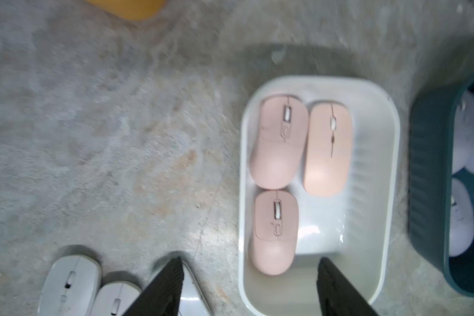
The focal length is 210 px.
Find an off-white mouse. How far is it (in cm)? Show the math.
Pixel: (72, 281)
Opposite edges: (43, 286), (93, 301)
Apparent size = √((93 - 43)² + (301 - 286)²) = 52 px
Actual size ≈ 6.2 cm
Depth = focal length · actual size / apparent size = 210 · 6.2 / 52 = 25.0 cm
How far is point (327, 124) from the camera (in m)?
0.25
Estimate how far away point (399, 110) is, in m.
0.28
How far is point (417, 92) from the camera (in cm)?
27.8
